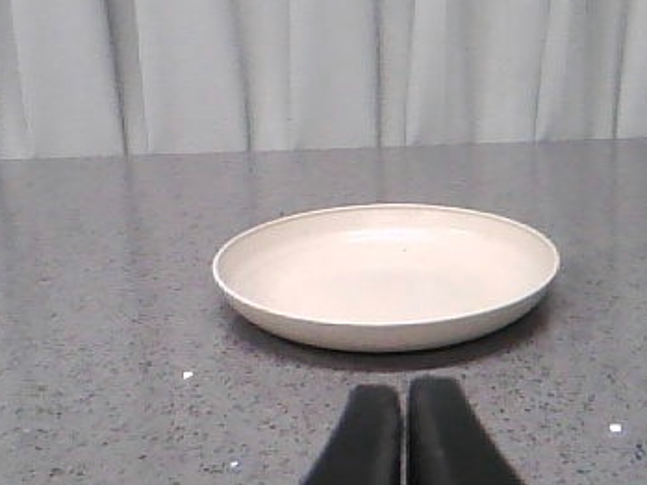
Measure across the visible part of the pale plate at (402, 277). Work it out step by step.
True size ≈ 18.7 cm
Opposite edges: (215, 277), (551, 277)
Apparent size = 551 - 215 = 336 px
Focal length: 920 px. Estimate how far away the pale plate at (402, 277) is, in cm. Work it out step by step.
Distance = focal length × true size / apparent size = 920 × 18.7 / 336 = 51.2 cm
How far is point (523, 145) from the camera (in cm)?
92.8
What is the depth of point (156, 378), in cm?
44.8
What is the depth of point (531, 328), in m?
0.49
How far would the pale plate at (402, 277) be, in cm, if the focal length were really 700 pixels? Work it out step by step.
Distance = focal length × true size / apparent size = 700 × 18.7 / 336 = 39.0 cm
